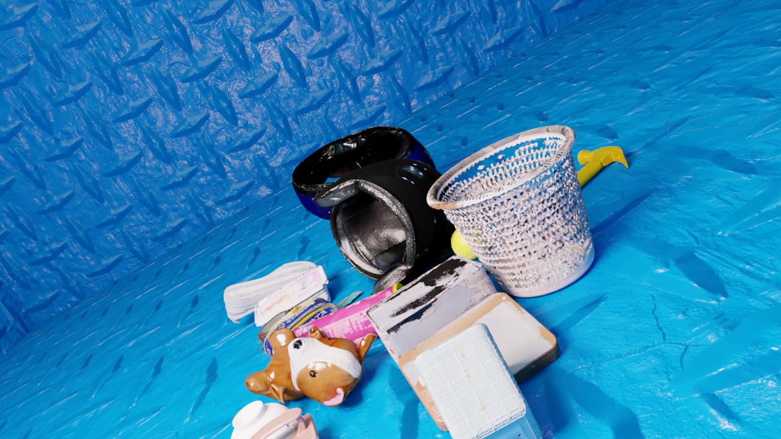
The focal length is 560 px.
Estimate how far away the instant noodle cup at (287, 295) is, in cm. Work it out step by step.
Edge pixels: (253, 312), (328, 281)
Real size ≈ 17.4 cm
Size in pixels = √((328 - 253)² + (312 - 281)²) = 81 px
Distance = focal length × real size / size in pixels = 560 × 17.4 / 81 = 120.3 cm
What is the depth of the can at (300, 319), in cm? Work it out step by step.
Edge pixels: (263, 349), (331, 302)
Real size ≈ 15.3 cm
Size in pixels = √((331 - 263)² + (349 - 302)²) = 83 px
Distance = focal length × real size / size in pixels = 560 × 15.3 / 83 = 103.2 cm
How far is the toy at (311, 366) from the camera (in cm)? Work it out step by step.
Edge pixels: (245, 384), (376, 336)
Real size ≈ 21.2 cm
Size in pixels = √((376 - 245)² + (384 - 336)²) = 140 px
Distance = focal length × real size / size in pixels = 560 × 21.2 / 140 = 84.8 cm
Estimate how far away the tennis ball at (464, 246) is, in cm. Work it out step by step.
Edge pixels: (454, 230), (475, 259)
Real size ≈ 6.5 cm
Size in pixels = √((475 - 454)² + (259 - 230)²) = 36 px
Distance = focal length × real size / size in pixels = 560 × 6.5 / 36 = 101.1 cm
